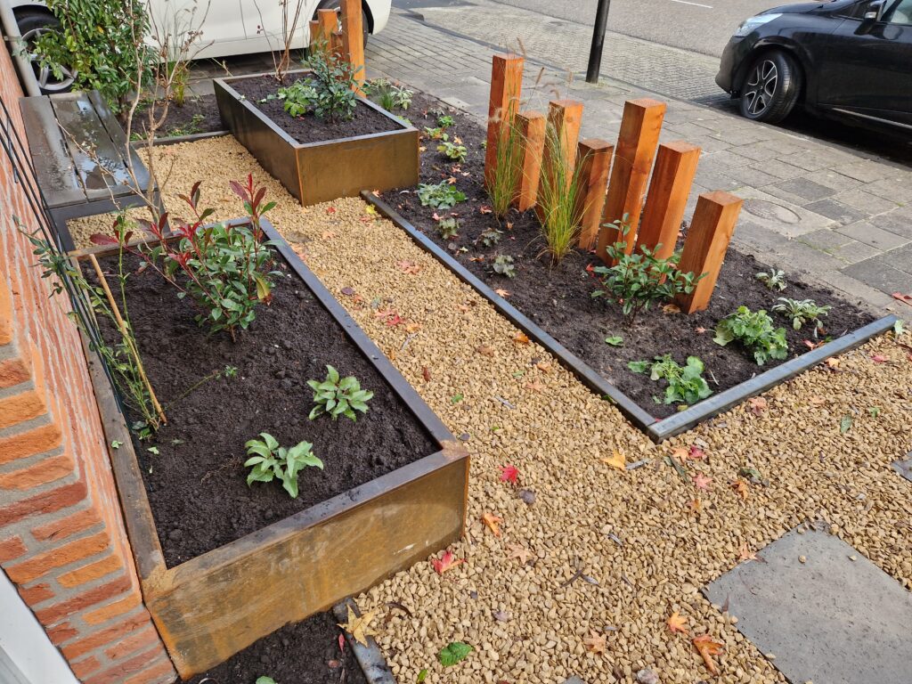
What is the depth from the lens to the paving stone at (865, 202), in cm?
386.9
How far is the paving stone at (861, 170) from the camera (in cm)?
430.9
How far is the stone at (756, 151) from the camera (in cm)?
459.7
